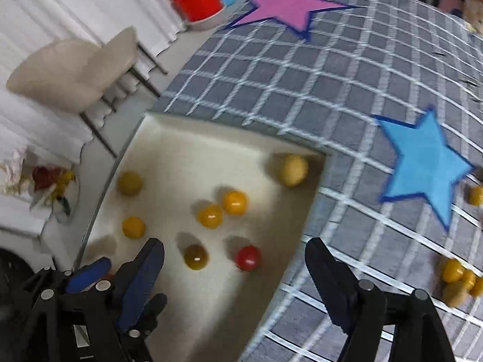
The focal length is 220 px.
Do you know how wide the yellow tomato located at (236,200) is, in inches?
0.8 in
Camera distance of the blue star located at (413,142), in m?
0.151 m
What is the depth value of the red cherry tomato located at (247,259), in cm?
15.7 cm
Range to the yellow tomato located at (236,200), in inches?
6.8 in
